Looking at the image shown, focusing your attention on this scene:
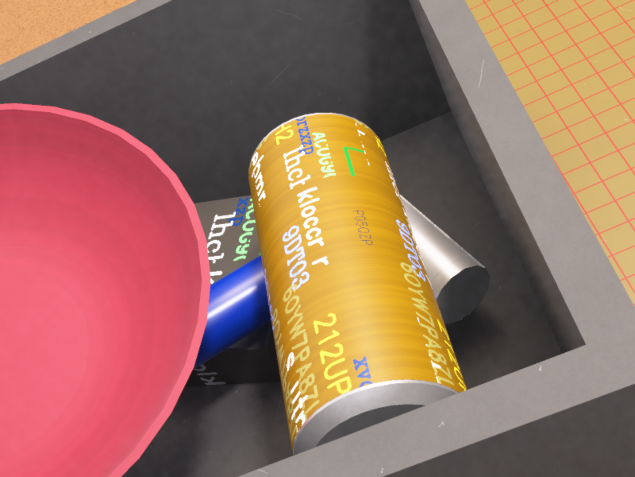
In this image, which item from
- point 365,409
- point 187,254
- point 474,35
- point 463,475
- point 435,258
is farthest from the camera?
point 435,258

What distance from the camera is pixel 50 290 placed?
35.9 centimetres

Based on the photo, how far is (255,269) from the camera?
14.24 inches

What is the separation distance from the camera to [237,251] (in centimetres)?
41.2

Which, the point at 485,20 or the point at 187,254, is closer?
the point at 187,254

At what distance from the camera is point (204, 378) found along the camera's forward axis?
400 millimetres

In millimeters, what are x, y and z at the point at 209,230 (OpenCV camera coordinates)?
(-50, -4, 428)

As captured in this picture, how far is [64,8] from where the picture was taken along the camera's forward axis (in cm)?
211.2

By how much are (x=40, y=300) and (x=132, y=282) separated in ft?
0.127

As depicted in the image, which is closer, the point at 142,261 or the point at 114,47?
the point at 142,261

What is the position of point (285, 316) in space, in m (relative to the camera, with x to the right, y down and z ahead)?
(-0.010, 0.024, 0.281)

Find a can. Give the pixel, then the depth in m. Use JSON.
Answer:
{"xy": [344, 282], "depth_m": 0.273}

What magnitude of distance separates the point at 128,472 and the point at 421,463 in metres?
0.214

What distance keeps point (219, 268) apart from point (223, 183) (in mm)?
69

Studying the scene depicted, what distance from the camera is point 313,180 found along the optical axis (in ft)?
1.015

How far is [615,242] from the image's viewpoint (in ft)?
1.231

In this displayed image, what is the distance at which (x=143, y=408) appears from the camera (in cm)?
30.7

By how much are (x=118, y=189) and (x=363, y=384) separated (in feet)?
0.502
